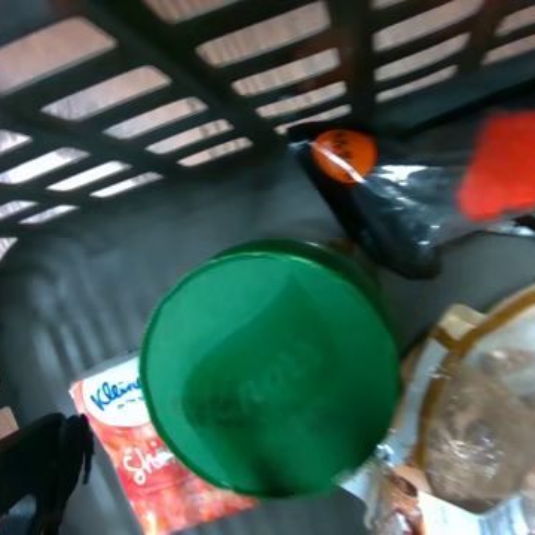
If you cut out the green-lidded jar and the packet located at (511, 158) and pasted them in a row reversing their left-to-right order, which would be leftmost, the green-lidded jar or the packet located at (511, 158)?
the packet
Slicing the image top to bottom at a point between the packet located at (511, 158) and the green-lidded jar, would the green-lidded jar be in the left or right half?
left
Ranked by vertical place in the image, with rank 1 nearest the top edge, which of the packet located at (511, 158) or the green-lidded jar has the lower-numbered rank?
the packet
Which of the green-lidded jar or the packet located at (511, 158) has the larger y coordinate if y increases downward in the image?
the green-lidded jar
